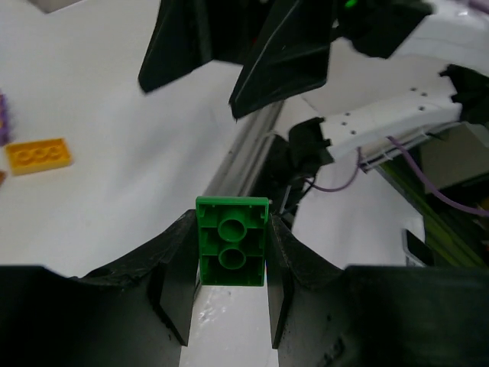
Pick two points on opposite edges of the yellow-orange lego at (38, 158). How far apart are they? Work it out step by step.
True size: about 3.7 cm
Edges: (36, 141), (40, 170)
Size in pixels = sqrt((40 - 36)^2 + (170 - 141)^2) = 29 px
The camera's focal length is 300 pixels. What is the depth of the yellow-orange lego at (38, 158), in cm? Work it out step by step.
Distance = focal length * true size / size in pixels = 300 * 3.7 / 29 = 38.3 cm
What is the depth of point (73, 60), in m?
0.47
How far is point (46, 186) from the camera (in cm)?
37.0
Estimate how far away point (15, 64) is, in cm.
41.0
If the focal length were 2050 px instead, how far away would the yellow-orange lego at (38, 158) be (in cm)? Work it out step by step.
Distance = focal length * true size / size in pixels = 2050 * 3.7 / 29 = 261.6 cm
